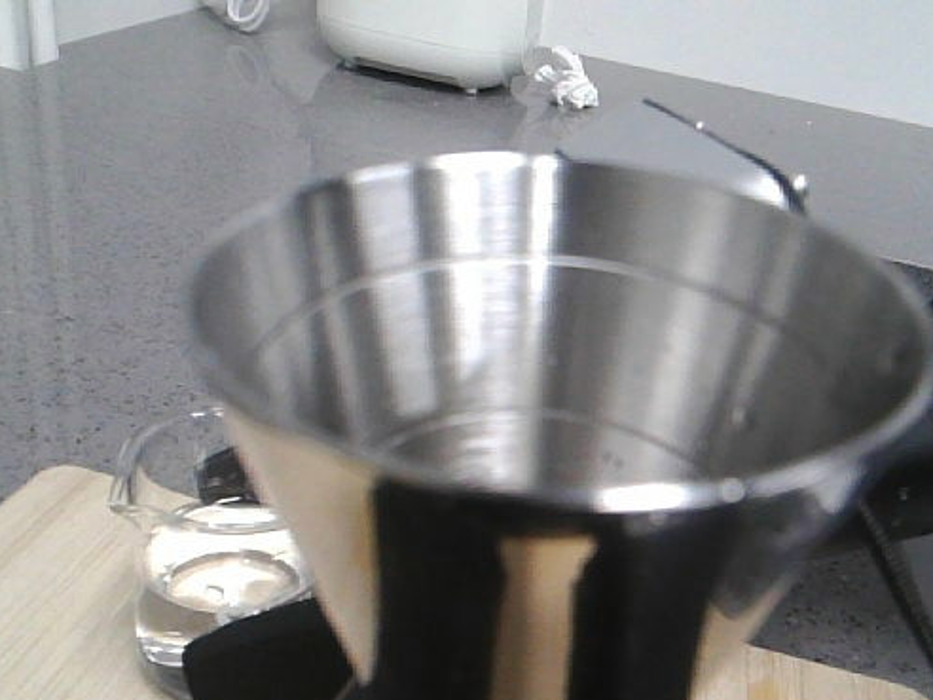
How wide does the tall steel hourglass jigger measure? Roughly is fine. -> 5 cm
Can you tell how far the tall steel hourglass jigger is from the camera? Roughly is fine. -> 12 cm
